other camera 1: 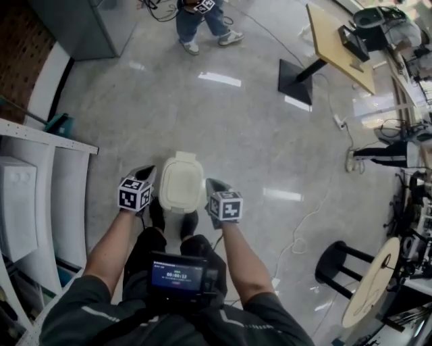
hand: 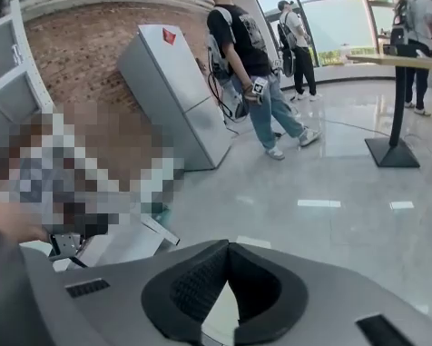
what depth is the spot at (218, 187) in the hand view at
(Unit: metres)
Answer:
I'd estimate 1.26 m.
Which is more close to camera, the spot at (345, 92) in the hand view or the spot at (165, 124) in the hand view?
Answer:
The spot at (165, 124) in the hand view is closer to the camera.
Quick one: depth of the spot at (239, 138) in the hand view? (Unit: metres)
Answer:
About 1.86 m.
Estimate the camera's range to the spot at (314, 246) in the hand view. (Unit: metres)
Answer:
Roughly 0.53 m.
